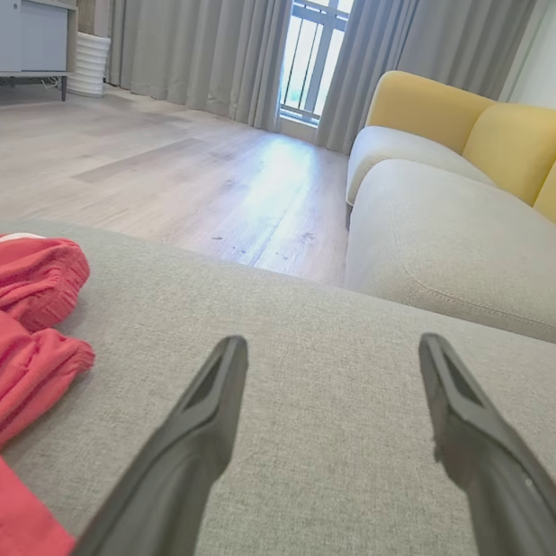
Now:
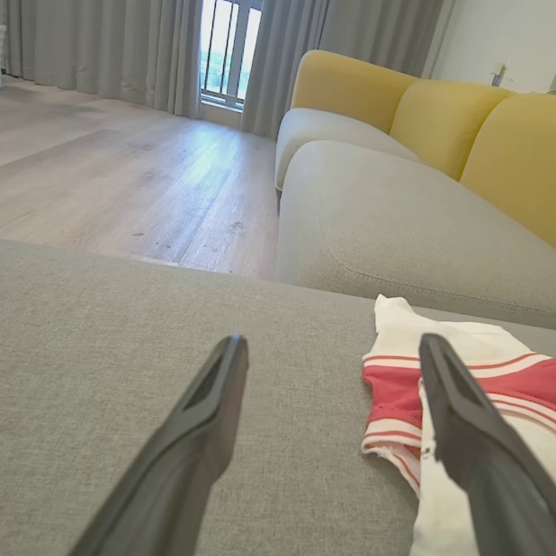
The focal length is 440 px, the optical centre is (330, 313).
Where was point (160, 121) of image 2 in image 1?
[240, 132]
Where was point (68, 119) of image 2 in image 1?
[159, 127]
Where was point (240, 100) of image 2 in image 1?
[316, 116]
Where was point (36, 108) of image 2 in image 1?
[131, 115]
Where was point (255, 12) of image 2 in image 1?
[338, 32]
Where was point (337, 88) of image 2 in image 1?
[413, 108]
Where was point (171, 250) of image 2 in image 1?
[246, 255]
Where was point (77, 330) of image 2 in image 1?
[201, 319]
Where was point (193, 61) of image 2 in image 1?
[276, 77]
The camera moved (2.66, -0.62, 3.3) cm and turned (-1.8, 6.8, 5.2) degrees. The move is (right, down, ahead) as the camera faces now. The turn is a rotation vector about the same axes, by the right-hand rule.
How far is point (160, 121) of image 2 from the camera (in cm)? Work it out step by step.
Same point in image 1: (240, 132)
Lens distortion: small
Without the rotation = (240, 132) rotated by (1.8, -6.8, -5.2) degrees = (165, 121)
Parallax in x = 165 - 160 = 5 px, too small to triangulate
Depth ~ 288.1 cm
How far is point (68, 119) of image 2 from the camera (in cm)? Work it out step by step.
Same point in image 1: (159, 127)
Lens distortion: small
Without the rotation = (159, 127) rotated by (1.8, -6.8, -5.2) degrees = (74, 119)
Parallax in x = 74 - 68 = 6 px, too small to triangulate
Depth ~ 231.0 cm
